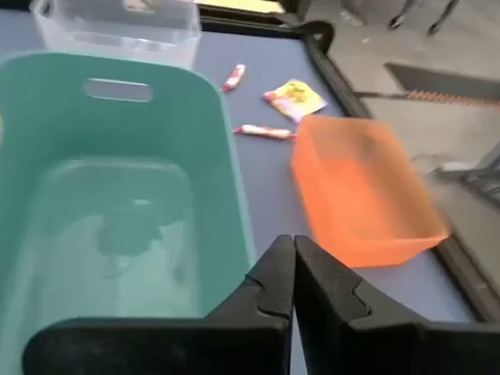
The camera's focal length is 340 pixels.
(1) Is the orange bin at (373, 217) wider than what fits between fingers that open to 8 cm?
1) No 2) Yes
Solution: 2
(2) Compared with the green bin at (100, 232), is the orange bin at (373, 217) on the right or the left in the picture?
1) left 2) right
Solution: 2
